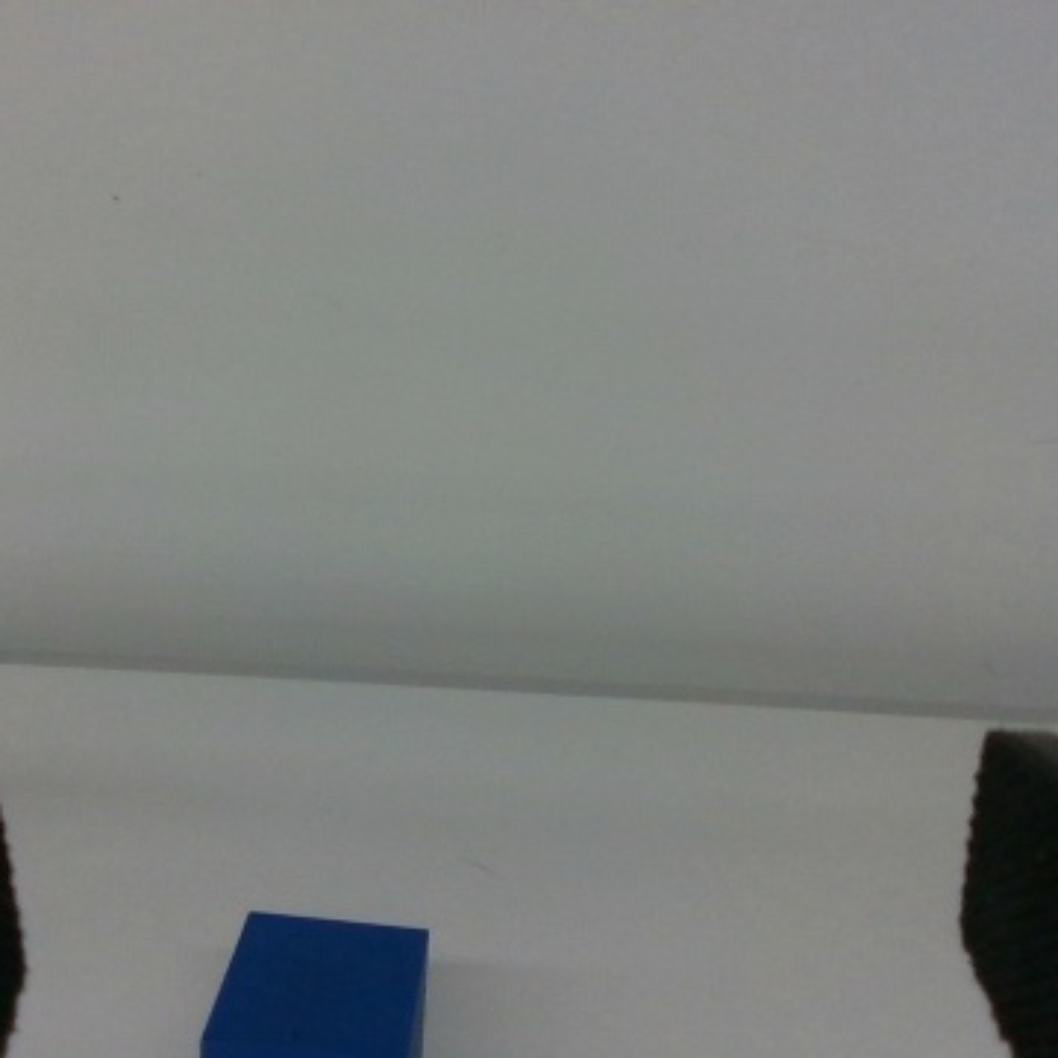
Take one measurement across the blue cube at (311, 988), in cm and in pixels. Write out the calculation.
Real span ≈ 5.5 cm
Edges: (225, 984), (422, 995)
Span in the image = √((422 − 225)² + (995 − 984)²) = 197 px
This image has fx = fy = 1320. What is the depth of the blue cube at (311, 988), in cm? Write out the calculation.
Distance from the camera = focal length × real span ÷ span in the image = 1320 × 5.5 ÷ 197 = 36.9 cm
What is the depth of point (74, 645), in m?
0.657
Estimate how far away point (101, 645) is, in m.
0.657
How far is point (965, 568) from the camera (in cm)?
63.9
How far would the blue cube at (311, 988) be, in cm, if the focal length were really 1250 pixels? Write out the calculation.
Distance from the camera = focal length × real span ÷ span in the image = 1250 × 5.5 ÷ 197 = 34.9 cm
